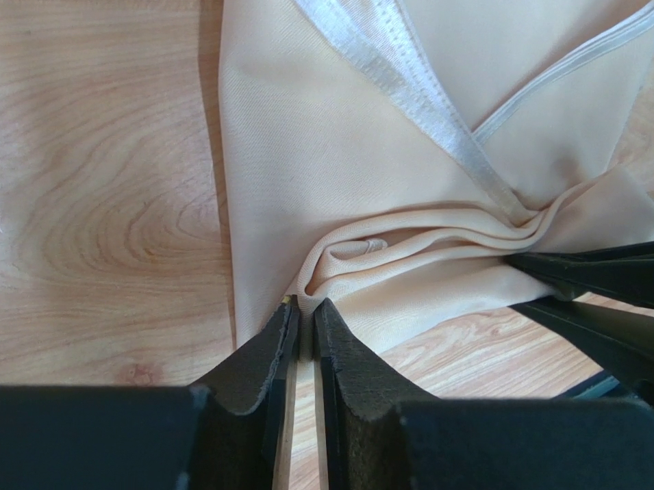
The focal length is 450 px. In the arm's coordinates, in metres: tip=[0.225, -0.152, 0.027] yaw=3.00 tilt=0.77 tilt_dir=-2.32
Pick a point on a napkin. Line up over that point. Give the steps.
Napkin: pixel (357, 154)
Spot straight below the gripper: (283, 290)
Gap right in the picture ≈ 0.028 m
Gap up in the picture ≈ 0.048 m
Picture right, in the arm's axes = (cos(yaw), sin(yaw)) = (cos(3.00), sin(3.00)) = (-0.990, 0.141)
Picture up, in the arm's axes = (-sin(yaw), cos(yaw)) = (-0.141, -0.990)
Move = gap right × picture right + gap up × picture up = 0.028 × (-0.990, 0.141) + 0.048 × (-0.141, -0.990) = (-0.034, -0.044) m
Goal = tip + move = (0.225, -0.152) + (-0.034, -0.044) = (0.191, -0.196) m
Distance to move = √((-0.034)² + (-0.044)²) = 0.056 m
Already lined up (within 0.02 m)? 0.056 ≥ 0.02, so no
